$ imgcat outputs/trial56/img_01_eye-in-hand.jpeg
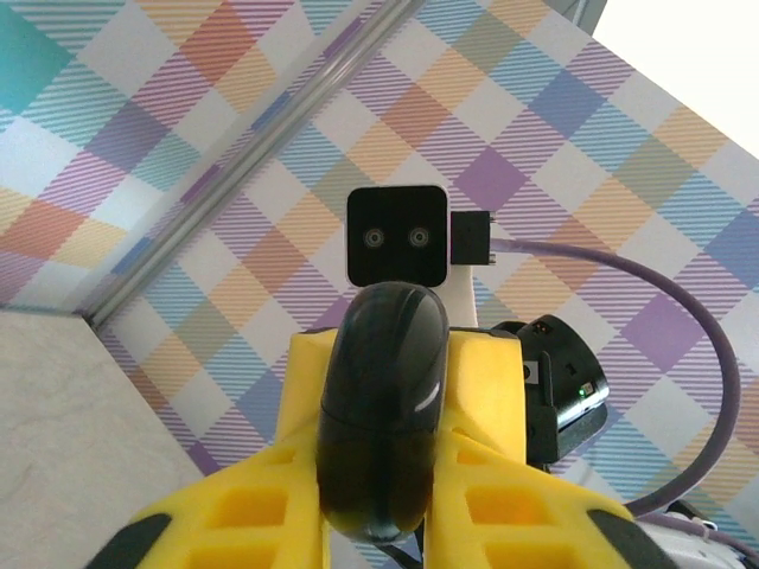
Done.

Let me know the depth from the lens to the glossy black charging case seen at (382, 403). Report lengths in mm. 71
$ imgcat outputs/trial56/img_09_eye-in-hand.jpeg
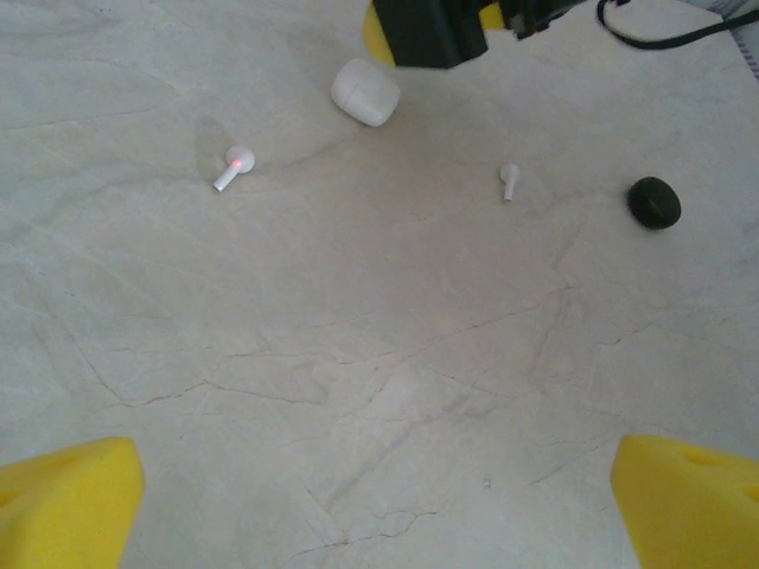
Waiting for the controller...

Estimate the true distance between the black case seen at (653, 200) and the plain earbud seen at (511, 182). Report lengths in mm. 144
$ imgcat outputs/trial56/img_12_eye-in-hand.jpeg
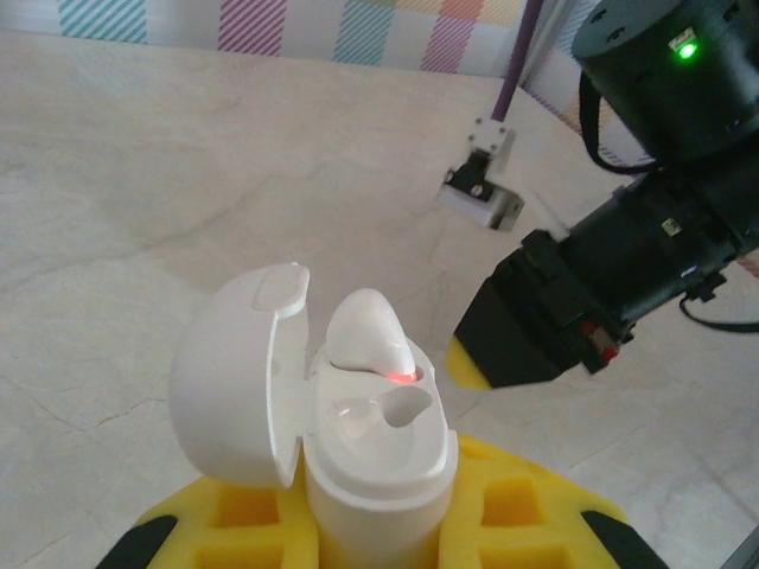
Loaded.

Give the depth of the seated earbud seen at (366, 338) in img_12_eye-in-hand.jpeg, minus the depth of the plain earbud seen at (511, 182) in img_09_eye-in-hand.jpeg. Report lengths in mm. -278
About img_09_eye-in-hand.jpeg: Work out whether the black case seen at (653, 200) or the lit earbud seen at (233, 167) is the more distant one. black case
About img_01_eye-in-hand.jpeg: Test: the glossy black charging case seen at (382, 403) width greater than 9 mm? yes
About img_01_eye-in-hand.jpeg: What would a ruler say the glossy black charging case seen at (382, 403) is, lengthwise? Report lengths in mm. 44
